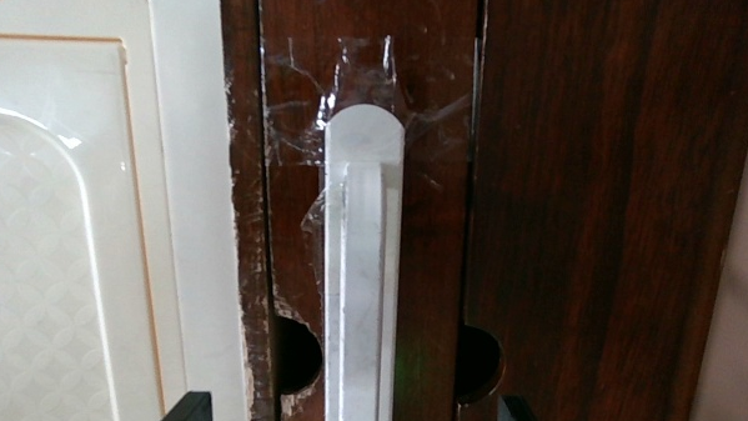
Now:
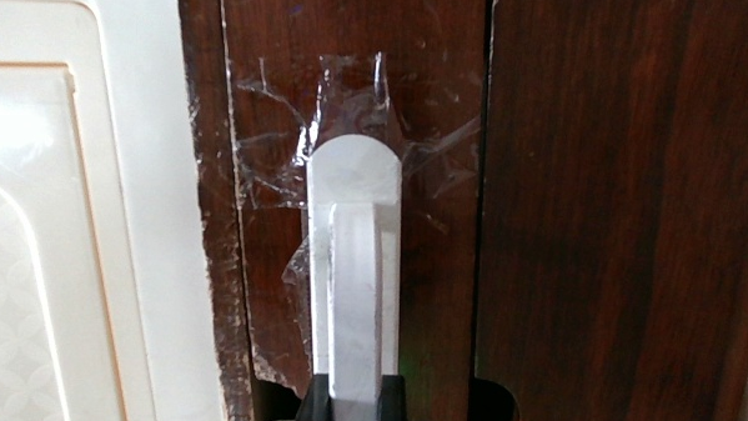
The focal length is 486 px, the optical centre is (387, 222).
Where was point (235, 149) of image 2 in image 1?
[265, 114]
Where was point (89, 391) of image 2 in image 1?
[126, 329]
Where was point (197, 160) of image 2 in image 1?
[230, 124]
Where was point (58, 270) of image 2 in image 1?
[104, 220]
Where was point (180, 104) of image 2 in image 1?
[217, 75]
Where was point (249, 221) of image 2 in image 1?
[274, 176]
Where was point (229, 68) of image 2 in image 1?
[263, 46]
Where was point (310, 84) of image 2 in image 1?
[330, 61]
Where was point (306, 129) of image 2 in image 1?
[325, 99]
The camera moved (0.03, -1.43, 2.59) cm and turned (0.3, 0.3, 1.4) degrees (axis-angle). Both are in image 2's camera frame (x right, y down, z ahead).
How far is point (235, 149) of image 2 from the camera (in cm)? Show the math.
Match in image 1: (265, 114)
Lens distortion: small
With the camera's turn undone = (265, 114) rotated by (-0.3, -0.3, -1.4) degrees = (260, 120)
Parallax in y = 120 - 149 = -29 px
Pixels from centre = 120 - 222 = -102 px
Depth = (focal length * move down - pixels from centre * move ahead) / parallax = (486 * (-1.43) - (-102) * 2.59) / (-29) = (-694.98 - (-264.18)) / (-29) = -430.8 / (-29) = 14.9 cm
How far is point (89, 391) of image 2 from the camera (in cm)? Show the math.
Match in image 1: (126, 329)
Lens distortion: small
With the camera's turn undone = (126, 329) rotated by (-0.3, -0.3, -1.4) degrees = (125, 338)
Parallax in y = 338 - 391 = -53 px
Pixels from centre = 338 - 222 = 116 px
Depth = (focal length * move down - pixels from centre * move ahead) / parallax = (486 * (-1.43) - 116 * 2.59) / (-53) = (-694.98 - 300.44) / (-53) = -995.42 / (-53) = 18.8 cm
